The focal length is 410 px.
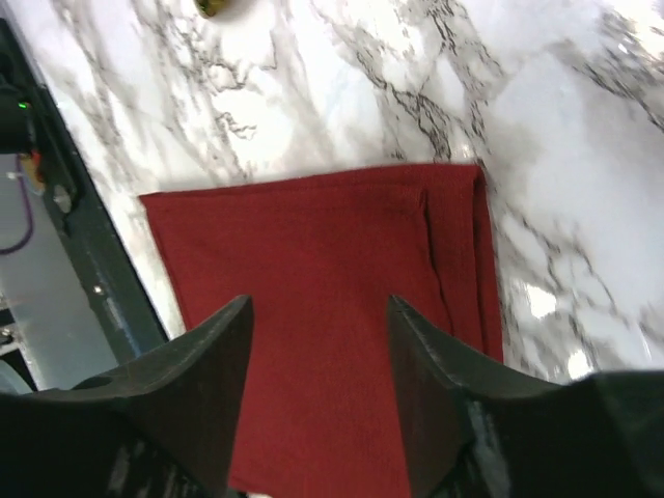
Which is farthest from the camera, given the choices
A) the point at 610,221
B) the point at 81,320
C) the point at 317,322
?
the point at 81,320

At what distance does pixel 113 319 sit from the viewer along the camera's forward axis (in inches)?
17.02

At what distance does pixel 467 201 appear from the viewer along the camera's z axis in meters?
0.160

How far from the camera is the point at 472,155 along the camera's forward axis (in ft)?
0.527

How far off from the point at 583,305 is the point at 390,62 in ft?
0.403

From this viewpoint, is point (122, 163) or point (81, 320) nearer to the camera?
point (122, 163)

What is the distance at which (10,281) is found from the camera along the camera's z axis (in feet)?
2.207

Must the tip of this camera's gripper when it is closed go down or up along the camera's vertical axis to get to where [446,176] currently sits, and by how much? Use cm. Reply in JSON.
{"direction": "up", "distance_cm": 4.9}

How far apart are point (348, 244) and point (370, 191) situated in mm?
32

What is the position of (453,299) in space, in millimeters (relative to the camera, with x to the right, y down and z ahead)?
(52, 21, 177)

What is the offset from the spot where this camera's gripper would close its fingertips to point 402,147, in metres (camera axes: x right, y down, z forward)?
(0.035, -0.065, 0.029)

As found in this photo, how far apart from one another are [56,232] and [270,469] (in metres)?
0.369

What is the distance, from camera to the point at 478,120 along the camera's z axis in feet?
0.510

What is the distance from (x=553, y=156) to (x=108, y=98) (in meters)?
0.326

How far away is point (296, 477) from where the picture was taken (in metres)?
0.298

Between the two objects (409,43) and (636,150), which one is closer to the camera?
(636,150)

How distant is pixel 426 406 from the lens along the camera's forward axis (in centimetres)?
8.6

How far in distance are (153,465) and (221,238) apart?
0.684 feet

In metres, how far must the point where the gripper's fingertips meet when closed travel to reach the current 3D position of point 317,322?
0.090

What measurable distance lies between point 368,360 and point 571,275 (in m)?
0.110

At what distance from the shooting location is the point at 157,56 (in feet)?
0.878

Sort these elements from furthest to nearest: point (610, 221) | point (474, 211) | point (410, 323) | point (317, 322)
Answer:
point (317, 322)
point (474, 211)
point (610, 221)
point (410, 323)

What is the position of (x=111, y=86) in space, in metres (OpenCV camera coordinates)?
(-0.174, -0.128, 0.313)

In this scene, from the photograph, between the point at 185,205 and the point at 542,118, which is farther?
the point at 185,205

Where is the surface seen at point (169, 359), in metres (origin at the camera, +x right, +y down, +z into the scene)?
(-0.036, 0.024, 0.088)

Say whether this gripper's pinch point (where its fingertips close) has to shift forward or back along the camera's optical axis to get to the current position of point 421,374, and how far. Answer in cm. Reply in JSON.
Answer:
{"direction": "back", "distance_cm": 5.8}

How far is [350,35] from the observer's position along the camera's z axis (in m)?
0.179
